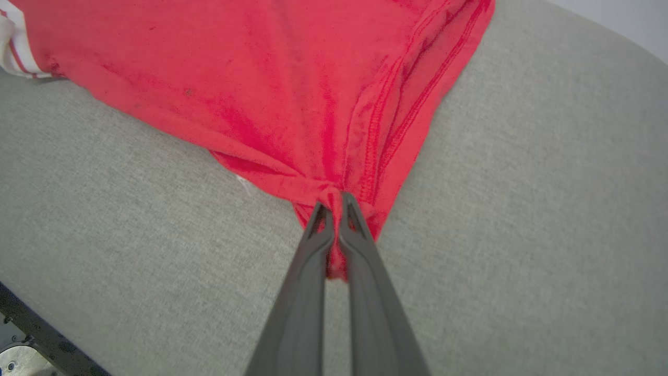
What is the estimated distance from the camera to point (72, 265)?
15.3 cm

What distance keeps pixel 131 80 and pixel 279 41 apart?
114 mm

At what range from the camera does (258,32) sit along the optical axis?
20.3cm

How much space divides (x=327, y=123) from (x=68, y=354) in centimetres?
21.1

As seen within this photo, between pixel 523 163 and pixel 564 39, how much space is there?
0.563 ft

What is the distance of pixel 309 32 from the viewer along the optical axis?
206 mm

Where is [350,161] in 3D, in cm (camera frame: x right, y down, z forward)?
(1.1, -1.5, 15.9)

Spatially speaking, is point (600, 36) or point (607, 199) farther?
point (600, 36)

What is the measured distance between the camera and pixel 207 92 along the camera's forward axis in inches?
7.22

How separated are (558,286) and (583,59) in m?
0.228

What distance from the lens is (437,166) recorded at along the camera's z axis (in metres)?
0.178

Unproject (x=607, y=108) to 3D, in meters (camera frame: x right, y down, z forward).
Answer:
(0.247, -0.069, 0.217)

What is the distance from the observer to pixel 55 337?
14.3cm

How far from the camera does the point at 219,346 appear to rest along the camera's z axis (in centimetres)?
14.5

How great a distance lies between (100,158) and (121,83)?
56 millimetres

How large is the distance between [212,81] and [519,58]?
0.263m

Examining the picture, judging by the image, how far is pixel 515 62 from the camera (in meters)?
0.221

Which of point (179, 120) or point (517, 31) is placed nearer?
point (179, 120)

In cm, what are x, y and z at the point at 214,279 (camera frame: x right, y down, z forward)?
(-7.1, 5.7, 15.3)

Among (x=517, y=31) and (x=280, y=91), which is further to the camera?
(x=517, y=31)

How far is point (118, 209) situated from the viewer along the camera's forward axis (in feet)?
0.533
